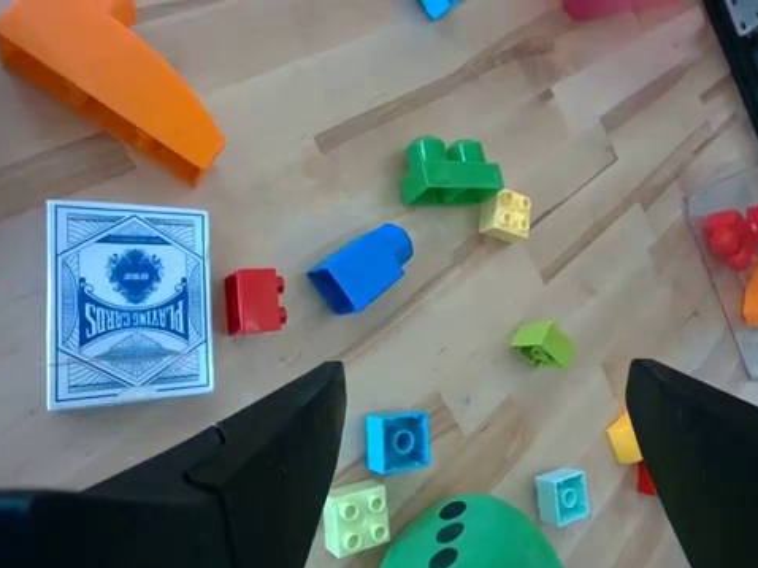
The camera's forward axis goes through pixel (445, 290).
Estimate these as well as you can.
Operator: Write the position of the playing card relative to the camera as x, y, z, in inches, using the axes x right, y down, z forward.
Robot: -5.7, 0.2, 9.2
